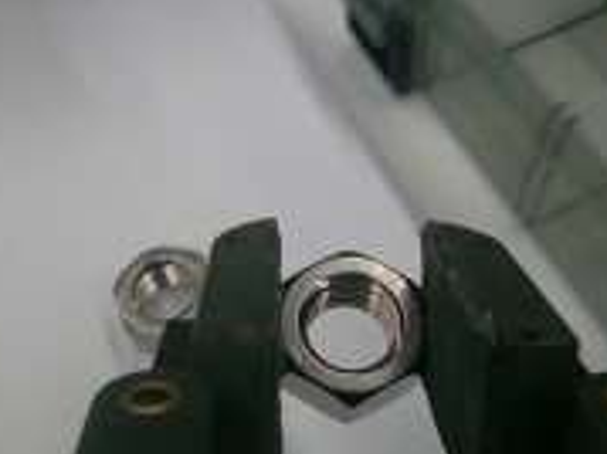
In this picture, how far from the camera is the spot at x=490, y=89?
A: 10.6 cm
B: 15.5 cm
Answer: B
Which is closer to where the photo was taken from, the spot at x=296, y=42 or the spot at x=422, y=343?
A: the spot at x=296, y=42
B: the spot at x=422, y=343
Answer: B
How much distance separates the camera from the spot at x=89, y=93?
A: 20.3 cm
B: 35.5 cm
Answer: A
Find the depth of the spot at x=408, y=66.
A: 18.5 cm
B: 10.7 cm
Answer: A
depth from camera for the spot at x=8, y=377
A: 16.2 cm
B: 31.4 cm
Answer: A
Along the viewing direction, how far away is the spot at x=466, y=86?
A: 9.0 cm
B: 16.7 cm
Answer: B
